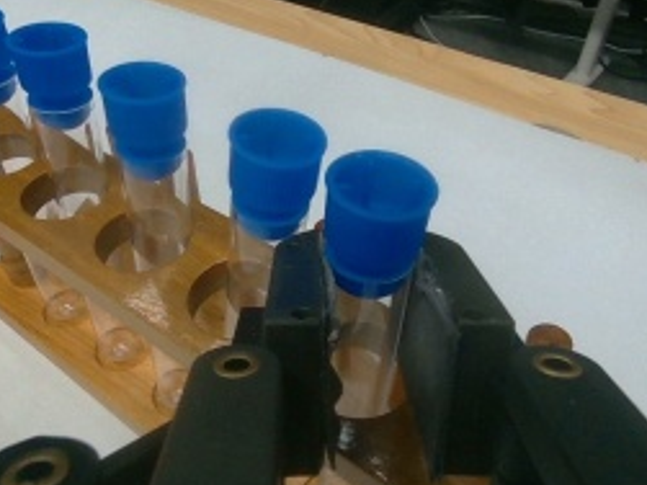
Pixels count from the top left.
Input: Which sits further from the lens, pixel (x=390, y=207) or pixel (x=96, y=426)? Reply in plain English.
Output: My answer is pixel (x=96, y=426).
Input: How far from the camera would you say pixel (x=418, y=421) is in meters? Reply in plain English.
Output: Pixel (x=418, y=421) sits about 0.083 m away.
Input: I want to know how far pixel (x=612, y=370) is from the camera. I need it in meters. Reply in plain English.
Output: That's 0.207 m.
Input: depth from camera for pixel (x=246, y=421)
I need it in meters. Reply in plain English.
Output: Pixel (x=246, y=421) sits about 0.060 m away.
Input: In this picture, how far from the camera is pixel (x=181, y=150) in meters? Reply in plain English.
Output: Close to 0.114 m.
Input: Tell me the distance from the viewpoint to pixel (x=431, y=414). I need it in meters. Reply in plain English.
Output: That's 0.079 m.
